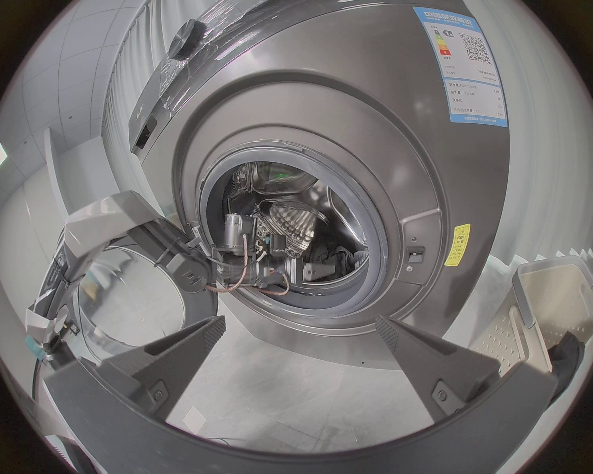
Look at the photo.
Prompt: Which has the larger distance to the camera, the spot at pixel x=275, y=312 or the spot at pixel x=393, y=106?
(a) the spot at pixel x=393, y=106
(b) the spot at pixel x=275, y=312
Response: b

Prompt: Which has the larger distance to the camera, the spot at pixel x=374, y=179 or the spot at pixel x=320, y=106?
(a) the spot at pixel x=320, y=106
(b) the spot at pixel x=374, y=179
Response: b

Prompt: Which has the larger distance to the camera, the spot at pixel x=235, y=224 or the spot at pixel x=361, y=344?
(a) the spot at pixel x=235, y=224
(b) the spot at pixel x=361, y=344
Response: b

